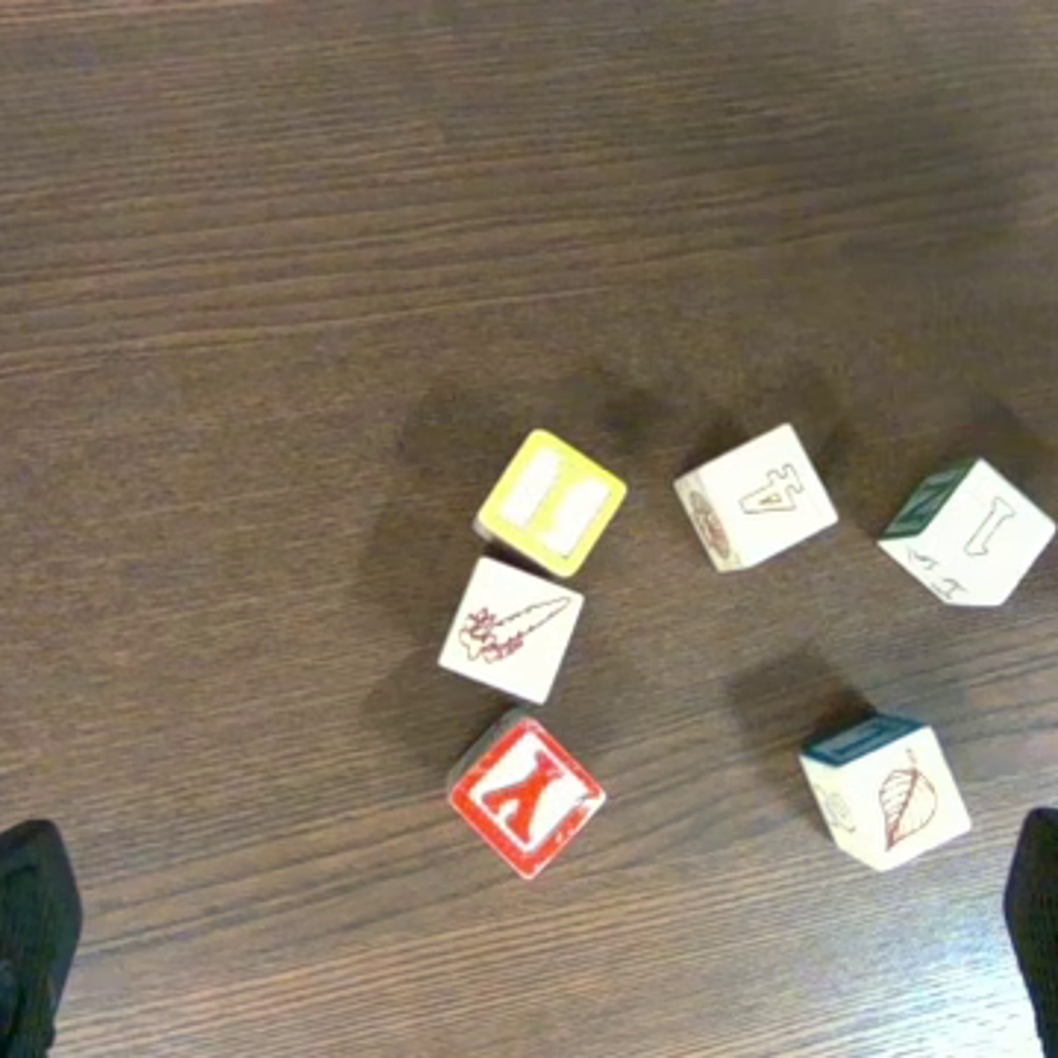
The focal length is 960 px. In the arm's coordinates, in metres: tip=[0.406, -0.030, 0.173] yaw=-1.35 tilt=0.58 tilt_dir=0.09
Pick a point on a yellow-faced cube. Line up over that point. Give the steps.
Yellow-faced cube: at (556, 498)
Spot straight below the gripper: (491, 733)
Error right in the picture: about 0.016 m
Error up in the picture: about 0.062 m
Picture right, in the arm's axes = (cos(yaw), sin(yaw)) = (cos(-1.35), sin(-1.35)) = (0.219, -0.976)
Picture up, in the arm's axes = (-sin(yaw), cos(yaw)) = (0.976, 0.219)
Move = error right * picture right + error up * picture up = 0.016 * (0.219, -0.976) + 0.062 * (0.976, 0.219) = (0.064, -0.002) m
New position = tip + move = (0.406, -0.030) + (0.064, -0.002) = (0.470, -0.032) m
Length of the move = sqrt(0.064^2 + (-0.002)^2) = 0.064 m
Lined up before the move (within 0.02 m)? 0.064 >= 0.02, so no
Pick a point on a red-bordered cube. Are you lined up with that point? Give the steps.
Red-bordered cube: at (524, 792)
Spot straight below the gripper: (491, 733)
Error right in the picture: about 0.009 m
Error up in the picture: about -0.014 m
Picture right, in the arm's axes = (cos(yaw), sin(yaw)) = (cos(-1.35), sin(-1.35)) = (0.219, -0.976)
Picture up, in the arm's axes = (-sin(yaw), cos(yaw)) = (0.976, 0.219)
Move = error right * picture right + error up * picture up = 0.009 * (0.219, -0.976) + (-0.014) * (0.976, 0.219) = (-0.012, -0.012) m
New position = tip + move = (0.406, -0.030) + (-0.012, -0.012) = (0.394, -0.042) m
Length of the move = sqrt((-0.012)^2 + (-0.012)^2) = 0.017 m
Lined up (within 0.02 m)? 0.017 < 0.02, so yes
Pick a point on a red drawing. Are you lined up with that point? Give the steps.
Red drawing: at (483, 633)
Spot straight below the gripper: (491, 733)
Error right in the picture: about -0.002 m
Error up in the picture: about 0.026 m
Picture right, in the arm's axes = (cos(yaw), sin(yaw)) = (cos(-1.35), sin(-1.35)) = (0.219, -0.976)
Picture up, in the arm's axes = (-sin(yaw), cos(yaw)) = (0.976, 0.219)
Move = error right * picture right + error up * picture up = -0.002 * (0.219, -0.976) + 0.026 * (0.976, 0.219) = (0.025, 0.008) m
New position = tip + move = (0.406, -0.030) + (0.025, 0.008) = (0.431, -0.022) m
Length of the move = sqrt(0.025^2 + 0.008^2) = 0.026 m
Lined up (within 0.02 m)? 0.026 >= 0.02, so no
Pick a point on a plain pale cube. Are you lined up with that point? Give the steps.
Plain pale cube: at (968, 533)
Spot straight below the gripper: (491, 733)
Error right in the picture: about 0.131 m
Error up in the picture: about 0.056 m
Picture right, in the arm's axes = (cos(yaw), sin(yaw)) = (cos(-1.35), sin(-1.35)) = (0.219, -0.976)
Picture up, in the arm's axes = (-sin(yaw), cos(yaw)) = (0.976, 0.219)
Move = error right * picture right + error up * picture up = 0.131 * (0.219, -0.976) + 0.056 * (0.976, 0.219) = (0.083, -0.116) m
New position = tip + move = (0.406, -0.030) + (0.083, -0.116) = (0.489, -0.146) m
Length of the move = sqrt(0.083^2 + (-0.116)^2) = 0.143 m
Lined up (within 0.02 m)? 0.143 >= 0.02, so no
